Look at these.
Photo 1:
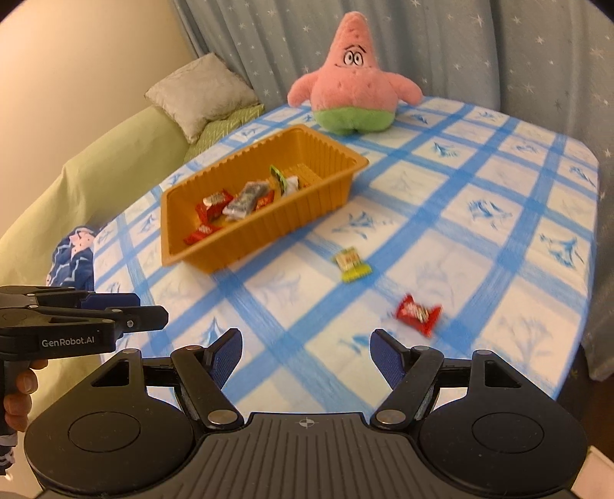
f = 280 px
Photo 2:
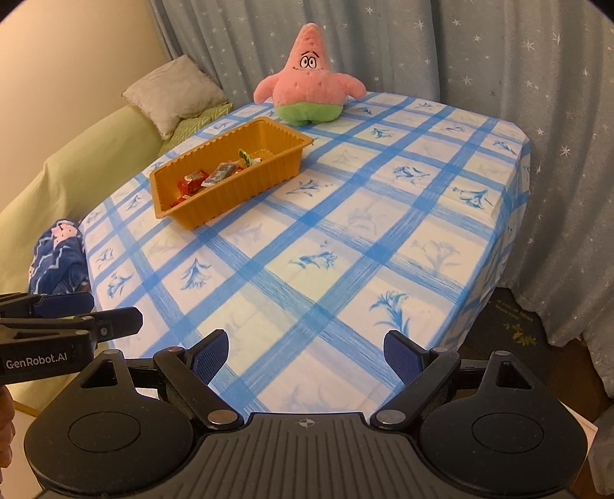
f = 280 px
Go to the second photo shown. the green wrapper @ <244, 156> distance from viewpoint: 51.0 cm.
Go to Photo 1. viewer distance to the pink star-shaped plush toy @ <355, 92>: 42.0 cm.
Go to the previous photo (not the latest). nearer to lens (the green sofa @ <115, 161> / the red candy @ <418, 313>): The red candy.
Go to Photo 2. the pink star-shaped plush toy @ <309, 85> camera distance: 52.1 cm.
